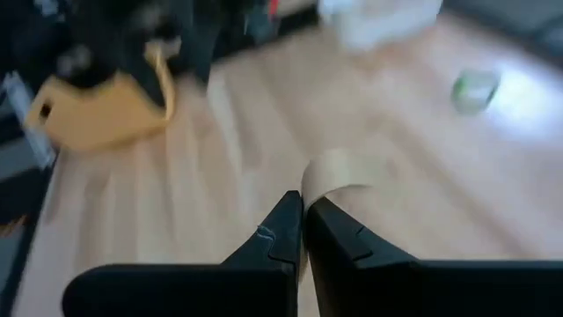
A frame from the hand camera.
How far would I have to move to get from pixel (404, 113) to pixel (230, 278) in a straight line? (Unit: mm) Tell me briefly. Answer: The distance of pixel (404, 113) from pixel (230, 278) is about 390 mm.
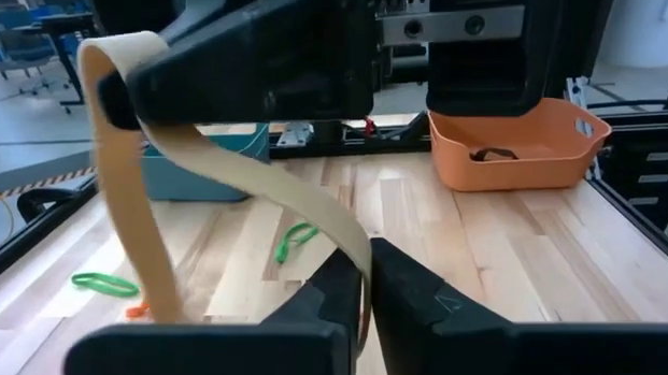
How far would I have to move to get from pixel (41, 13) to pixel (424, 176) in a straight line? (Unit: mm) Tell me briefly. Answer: The distance of pixel (41, 13) from pixel (424, 176) is about 4847 mm.
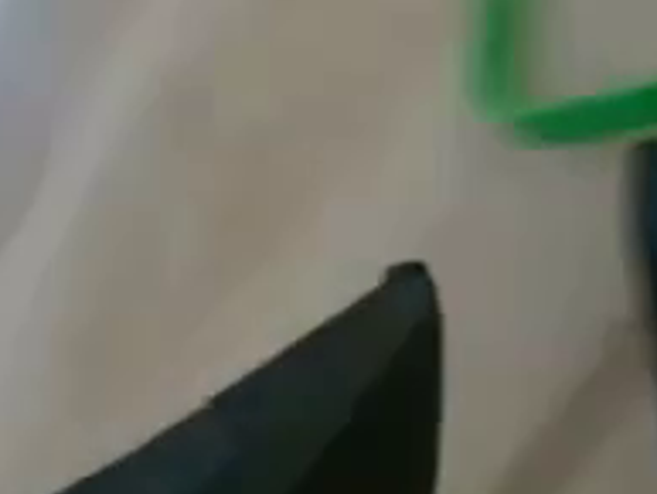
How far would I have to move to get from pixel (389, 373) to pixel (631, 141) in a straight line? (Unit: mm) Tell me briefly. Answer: The distance of pixel (389, 373) from pixel (631, 141) is about 58 mm.
